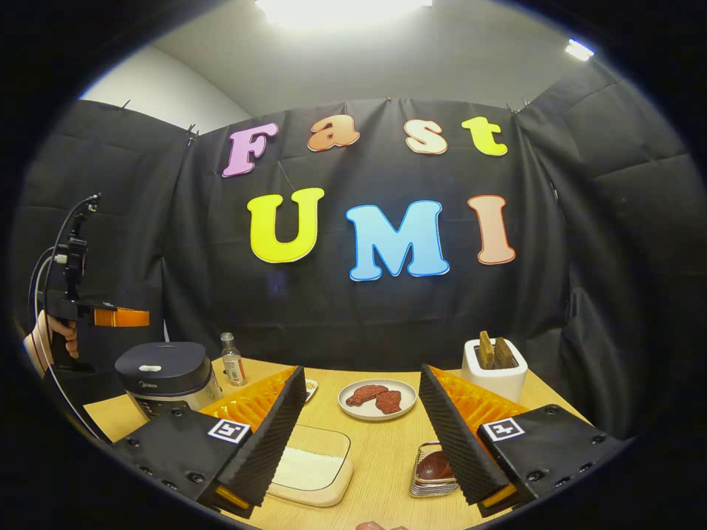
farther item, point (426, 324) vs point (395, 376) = point (426, 324)
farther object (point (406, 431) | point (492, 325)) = point (492, 325)
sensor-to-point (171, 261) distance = 0.876 metres
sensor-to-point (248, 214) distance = 0.893 metres
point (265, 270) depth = 0.880 metres
